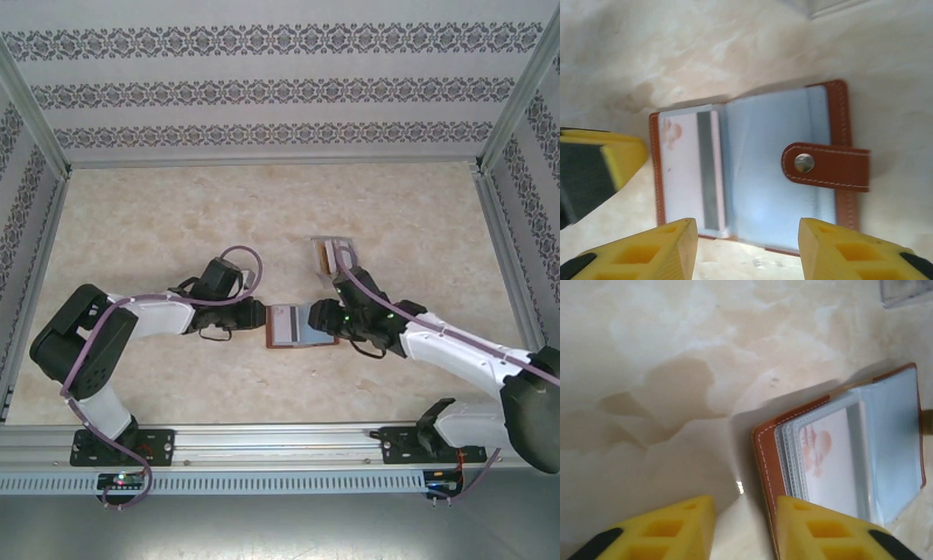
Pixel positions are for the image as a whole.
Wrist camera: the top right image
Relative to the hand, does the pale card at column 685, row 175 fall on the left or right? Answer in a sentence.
Horizontally, the pale card at column 685, row 175 is offset from the gripper to the left.
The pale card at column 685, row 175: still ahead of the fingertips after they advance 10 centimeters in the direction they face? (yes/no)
No.
